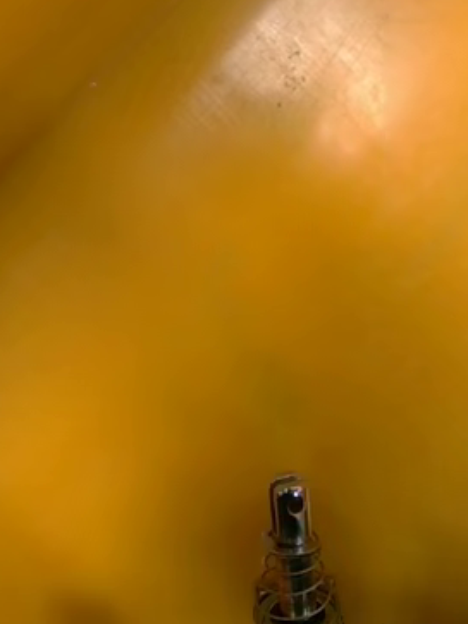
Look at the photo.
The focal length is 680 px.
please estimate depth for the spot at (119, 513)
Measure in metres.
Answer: 0.110 m.
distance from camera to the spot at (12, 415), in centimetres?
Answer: 10.7 cm.
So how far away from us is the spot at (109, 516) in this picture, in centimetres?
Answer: 11.0 cm.
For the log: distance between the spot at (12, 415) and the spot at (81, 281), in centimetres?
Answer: 2.5 cm.
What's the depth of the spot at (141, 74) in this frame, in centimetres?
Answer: 9.6 cm.
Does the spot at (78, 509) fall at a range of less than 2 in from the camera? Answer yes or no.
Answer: No.
